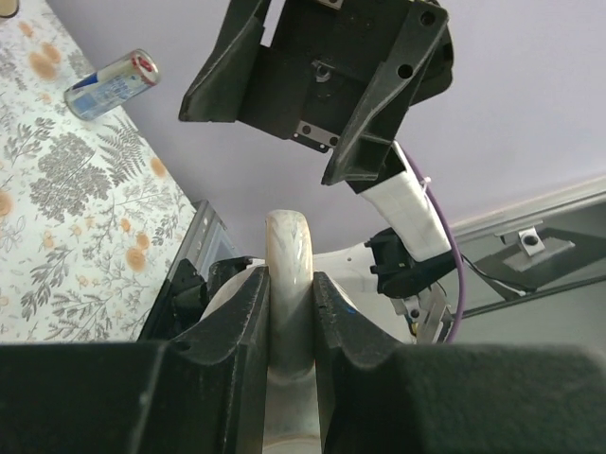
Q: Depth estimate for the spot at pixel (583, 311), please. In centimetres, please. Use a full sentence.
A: The estimated depth of the spot at pixel (583, 311) from the camera is 176.1 cm.
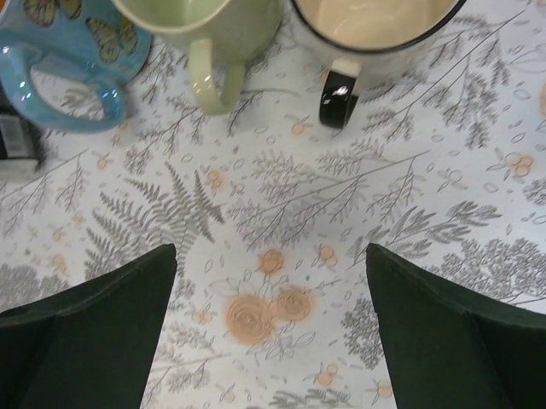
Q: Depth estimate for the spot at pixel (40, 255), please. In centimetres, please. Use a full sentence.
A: The estimated depth of the spot at pixel (40, 255) from the camera is 32.4 cm.
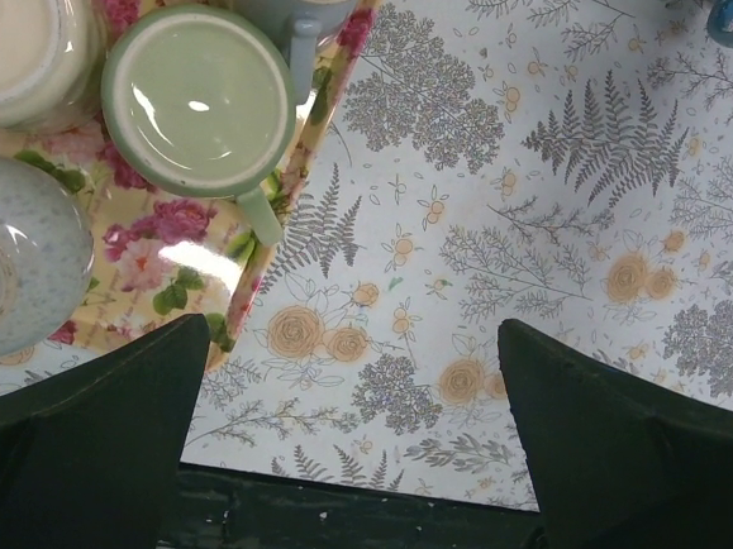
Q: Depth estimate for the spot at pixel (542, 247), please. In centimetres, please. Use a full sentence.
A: The estimated depth of the spot at pixel (542, 247) from the camera is 39.5 cm.
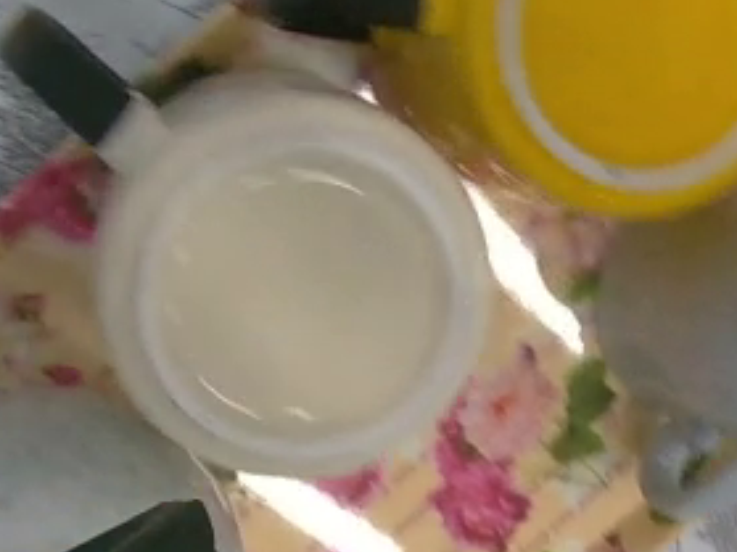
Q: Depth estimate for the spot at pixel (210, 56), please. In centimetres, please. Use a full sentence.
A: The estimated depth of the spot at pixel (210, 56) from the camera is 29.0 cm.
